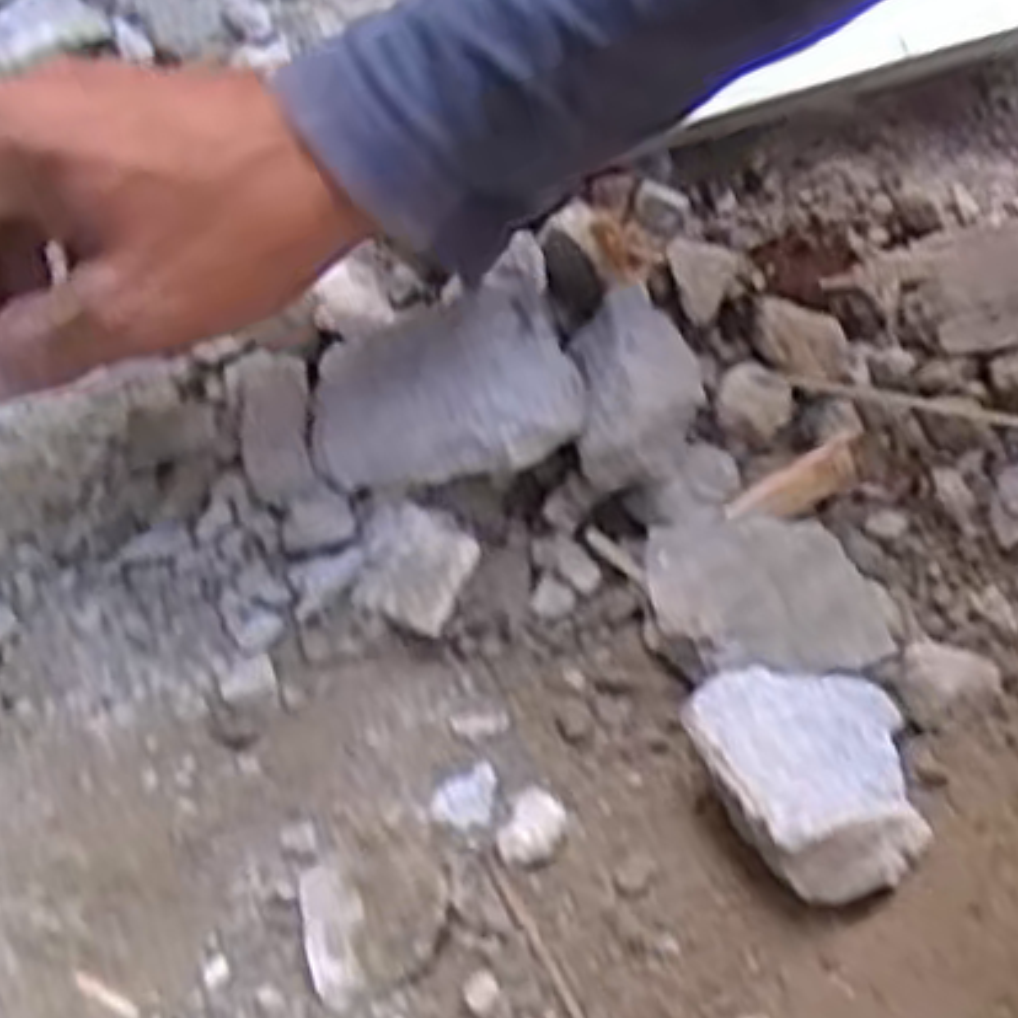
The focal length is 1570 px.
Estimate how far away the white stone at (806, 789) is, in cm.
42.1
